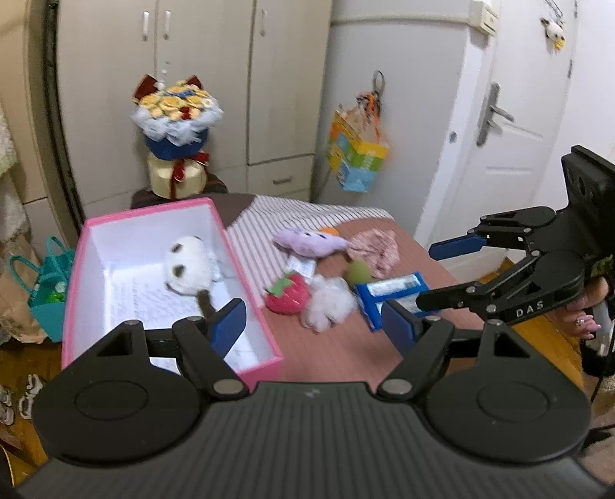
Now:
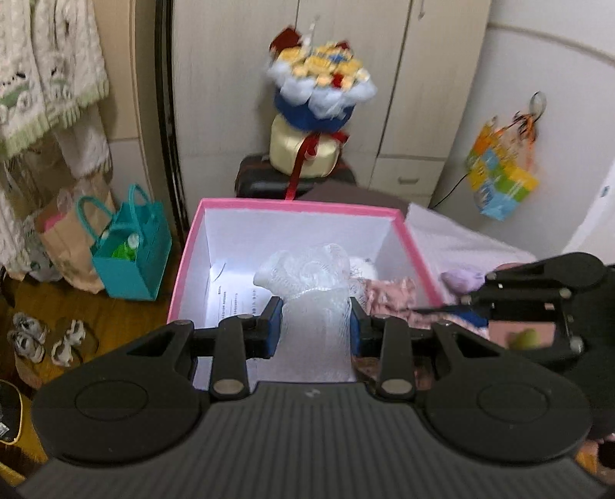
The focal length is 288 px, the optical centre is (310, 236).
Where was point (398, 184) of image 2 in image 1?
[274, 186]
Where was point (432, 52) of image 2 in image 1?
[278, 63]
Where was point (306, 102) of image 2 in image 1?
[165, 136]
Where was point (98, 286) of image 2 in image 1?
[42, 336]
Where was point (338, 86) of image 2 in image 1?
[188, 117]
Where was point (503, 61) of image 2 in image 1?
[347, 53]
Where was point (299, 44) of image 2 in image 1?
[156, 89]
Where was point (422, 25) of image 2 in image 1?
[265, 42]
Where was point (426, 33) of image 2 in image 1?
[270, 48]
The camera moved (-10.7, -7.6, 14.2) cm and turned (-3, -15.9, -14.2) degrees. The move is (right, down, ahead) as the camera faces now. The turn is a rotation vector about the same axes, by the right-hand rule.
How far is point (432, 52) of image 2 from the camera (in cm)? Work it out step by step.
Same point in image 1: (278, 63)
Lens distortion: too large to triangulate
Depth by eye ~ 77.7 cm
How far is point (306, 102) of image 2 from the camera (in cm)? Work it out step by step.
Same point in image 1: (165, 136)
Lens distortion: too large to triangulate
Depth by eye ~ 58.4 cm
